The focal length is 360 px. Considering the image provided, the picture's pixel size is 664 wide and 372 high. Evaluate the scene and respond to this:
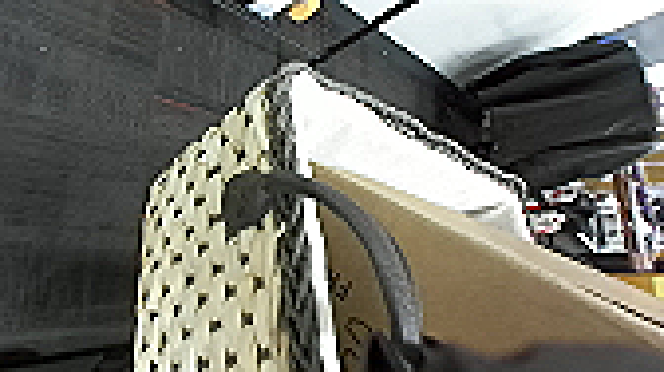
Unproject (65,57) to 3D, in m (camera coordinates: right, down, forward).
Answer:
(-0.602, -0.318, 0.808)

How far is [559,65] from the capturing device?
144.8 cm

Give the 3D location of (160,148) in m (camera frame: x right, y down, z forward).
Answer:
(-0.440, -0.125, 0.929)

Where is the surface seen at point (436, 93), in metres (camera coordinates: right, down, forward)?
(0.641, -0.602, 2.073)

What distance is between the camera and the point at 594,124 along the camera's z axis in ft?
4.203

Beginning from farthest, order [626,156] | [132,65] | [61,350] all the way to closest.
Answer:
[626,156]
[132,65]
[61,350]

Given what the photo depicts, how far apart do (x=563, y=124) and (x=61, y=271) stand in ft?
5.380

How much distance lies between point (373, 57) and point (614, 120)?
0.989 metres

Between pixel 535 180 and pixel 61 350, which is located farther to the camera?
pixel 535 180

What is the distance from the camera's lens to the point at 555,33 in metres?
1.626

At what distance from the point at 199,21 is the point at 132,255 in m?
0.722

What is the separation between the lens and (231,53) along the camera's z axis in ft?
3.773

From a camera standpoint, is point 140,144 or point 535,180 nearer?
point 140,144

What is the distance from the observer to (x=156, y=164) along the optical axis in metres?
0.915

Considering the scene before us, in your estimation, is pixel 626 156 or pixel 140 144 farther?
pixel 626 156

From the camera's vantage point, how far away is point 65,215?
29.73 inches

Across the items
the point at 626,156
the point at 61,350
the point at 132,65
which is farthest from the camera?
the point at 626,156

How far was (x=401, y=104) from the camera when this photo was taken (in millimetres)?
1787

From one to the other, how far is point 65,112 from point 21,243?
0.296m

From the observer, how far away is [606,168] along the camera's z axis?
1.280 meters

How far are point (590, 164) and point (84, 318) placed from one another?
1.617m

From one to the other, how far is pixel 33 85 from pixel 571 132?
164.8 cm

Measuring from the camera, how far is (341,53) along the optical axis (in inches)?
59.67
